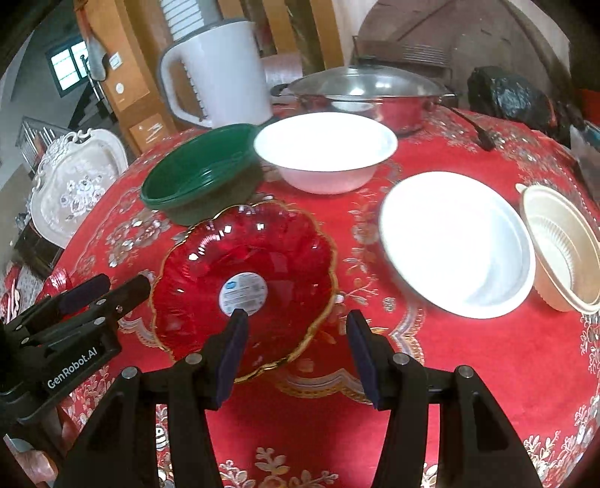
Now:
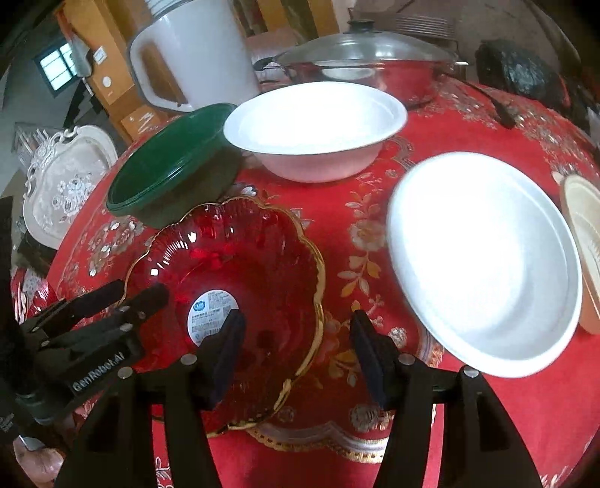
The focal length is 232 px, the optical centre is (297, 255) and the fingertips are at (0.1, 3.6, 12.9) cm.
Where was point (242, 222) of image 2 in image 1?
[272, 220]
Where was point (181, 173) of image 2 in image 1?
[218, 179]
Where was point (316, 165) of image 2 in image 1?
[326, 180]
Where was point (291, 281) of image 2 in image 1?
[308, 266]
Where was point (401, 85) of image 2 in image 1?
[396, 117]
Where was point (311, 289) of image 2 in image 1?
[325, 271]
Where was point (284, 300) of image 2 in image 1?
[303, 279]
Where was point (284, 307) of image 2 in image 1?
[302, 284]
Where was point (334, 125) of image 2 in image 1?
[339, 149]
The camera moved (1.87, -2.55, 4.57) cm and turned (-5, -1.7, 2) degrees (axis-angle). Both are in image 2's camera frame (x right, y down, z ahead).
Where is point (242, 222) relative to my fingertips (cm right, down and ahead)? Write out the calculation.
In image 1: (272, 220)
Lens distortion: small
Corrected for the turn = (272, 220) rotated by (5, 1.7, -2) degrees = (277, 200)
Parallax in x = 277 - 242 = 35 px
Pixels from centre = 277 - 297 = -20 px
Depth = (focal length * move right - pixels from centre * move ahead) / parallax = (232 * 1.87 - (-20) * 4.57) / 35 = (433.84 - (-91.4)) / 35 = 525.24 / 35 = 15.0 cm
Right of the camera = (x - centre x) * depth / focal length = (242 - 297) * 15.0 / 232 = -3.6 cm
Down from the camera = (y - centre y) * depth / focal length = (222 - 255) * 15.0 / 232 = -2.1 cm
From the fingertips = (right, down, depth) - fingertips = (-3.6, -2.1, 15.0) - (0.1, 3.6, 12.9) = (-3.7, -5.7, 2.1) cm
Between the fingers? no
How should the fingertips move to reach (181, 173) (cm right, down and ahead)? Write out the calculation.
In image 1: (218, 179)
Lens distortion: too large to triangulate
Depth ~ 15.1 cm
Right of the camera ~ -8.7 cm
Down from the camera ~ -6.1 cm
From the fingertips = (right, down, depth) - fingertips = (-8.7, -6.1, 15.1) - (0.1, 3.6, 12.9) = (-8.8, -9.7, 2.2) cm
Between the fingers? no
